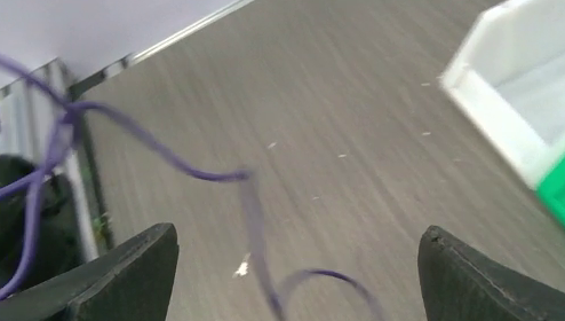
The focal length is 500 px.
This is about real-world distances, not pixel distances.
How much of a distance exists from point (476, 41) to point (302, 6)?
0.246m

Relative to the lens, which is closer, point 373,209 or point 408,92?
point 373,209

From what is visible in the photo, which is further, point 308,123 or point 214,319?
point 308,123

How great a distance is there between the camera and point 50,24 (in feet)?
2.052

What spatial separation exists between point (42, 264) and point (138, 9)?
1.225ft

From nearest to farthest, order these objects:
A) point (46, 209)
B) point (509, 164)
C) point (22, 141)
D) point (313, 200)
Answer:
point (509, 164), point (313, 200), point (46, 209), point (22, 141)

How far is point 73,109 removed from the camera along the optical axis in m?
0.586

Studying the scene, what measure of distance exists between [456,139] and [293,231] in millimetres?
154

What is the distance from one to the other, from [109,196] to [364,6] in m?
0.329

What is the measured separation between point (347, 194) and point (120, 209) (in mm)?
218

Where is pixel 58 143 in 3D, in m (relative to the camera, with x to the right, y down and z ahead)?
(-0.247, -0.018, 0.557)

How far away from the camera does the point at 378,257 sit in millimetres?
364

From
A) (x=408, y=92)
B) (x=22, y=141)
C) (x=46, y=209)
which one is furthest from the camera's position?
(x=22, y=141)

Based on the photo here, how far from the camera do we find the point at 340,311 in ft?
1.148

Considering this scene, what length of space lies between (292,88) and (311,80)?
21 mm

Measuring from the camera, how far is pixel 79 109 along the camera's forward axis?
582 mm

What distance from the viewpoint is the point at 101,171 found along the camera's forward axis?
51.2 centimetres

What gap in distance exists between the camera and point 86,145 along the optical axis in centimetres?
54.9

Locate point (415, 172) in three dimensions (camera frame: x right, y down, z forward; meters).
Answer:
(0.108, 0.010, 0.395)

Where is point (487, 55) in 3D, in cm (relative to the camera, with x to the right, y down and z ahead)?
(16.2, -8.2, 38.3)

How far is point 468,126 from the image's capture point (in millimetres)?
404

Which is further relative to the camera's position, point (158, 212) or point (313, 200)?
point (158, 212)

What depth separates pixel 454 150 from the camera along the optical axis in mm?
395
